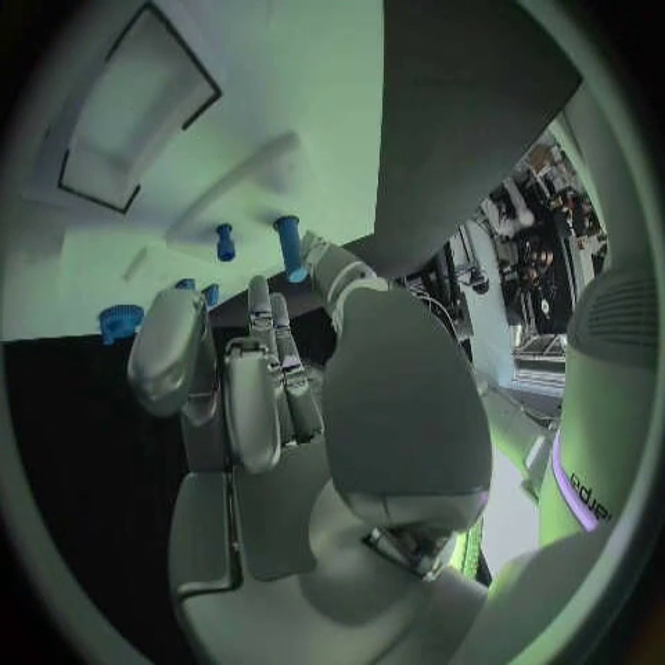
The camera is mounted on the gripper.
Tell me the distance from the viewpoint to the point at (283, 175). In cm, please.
9.9
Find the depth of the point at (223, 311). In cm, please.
32.6
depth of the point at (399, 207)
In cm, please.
18.8
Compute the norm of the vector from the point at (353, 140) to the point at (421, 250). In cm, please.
34.0
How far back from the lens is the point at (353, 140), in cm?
9.2
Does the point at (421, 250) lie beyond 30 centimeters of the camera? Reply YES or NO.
YES.
